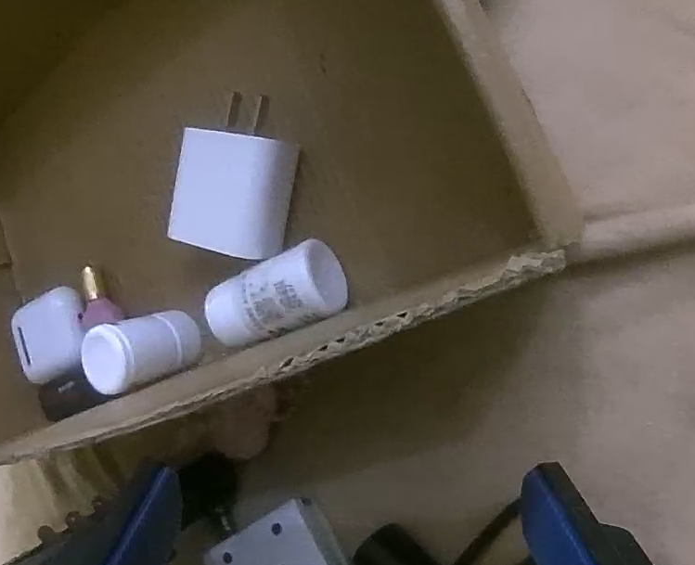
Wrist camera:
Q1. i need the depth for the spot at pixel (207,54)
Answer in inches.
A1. 8.7 inches.

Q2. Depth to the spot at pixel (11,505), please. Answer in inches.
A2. 11.6 inches.

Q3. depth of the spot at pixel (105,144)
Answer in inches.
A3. 9.8 inches.

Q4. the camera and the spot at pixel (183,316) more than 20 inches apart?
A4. No.

